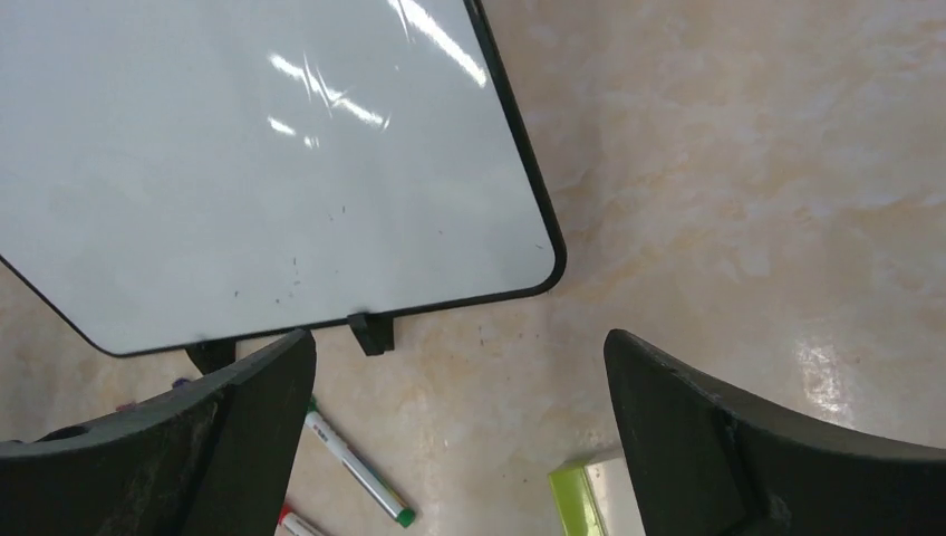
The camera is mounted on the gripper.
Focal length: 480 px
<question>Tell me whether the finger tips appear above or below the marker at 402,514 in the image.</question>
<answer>In the image, the finger tips are above the marker at 402,514.</answer>
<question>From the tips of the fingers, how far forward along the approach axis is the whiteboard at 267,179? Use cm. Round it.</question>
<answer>12cm along the approach axis.</answer>
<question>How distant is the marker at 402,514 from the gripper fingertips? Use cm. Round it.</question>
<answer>20cm, roughly.</answer>
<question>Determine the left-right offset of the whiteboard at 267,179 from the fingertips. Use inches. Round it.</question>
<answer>Estimate: 4in to the left.</answer>
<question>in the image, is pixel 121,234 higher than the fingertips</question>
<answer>Yes.</answer>
